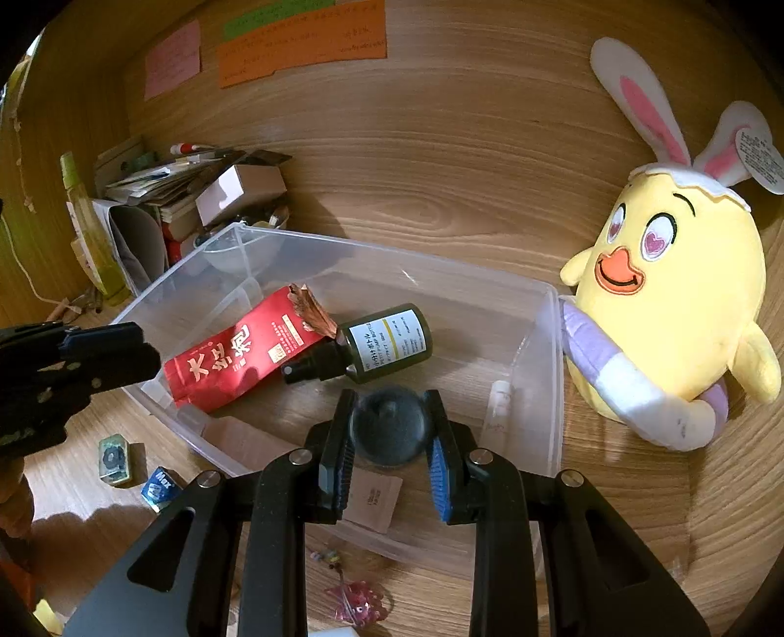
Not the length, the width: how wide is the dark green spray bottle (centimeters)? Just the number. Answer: 3.8
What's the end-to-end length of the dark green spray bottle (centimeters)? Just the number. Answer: 9.6
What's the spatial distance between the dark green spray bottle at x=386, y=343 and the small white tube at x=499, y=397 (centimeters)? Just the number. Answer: 8.0
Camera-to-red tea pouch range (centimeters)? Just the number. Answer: 20.0
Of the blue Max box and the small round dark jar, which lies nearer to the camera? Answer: small round dark jar
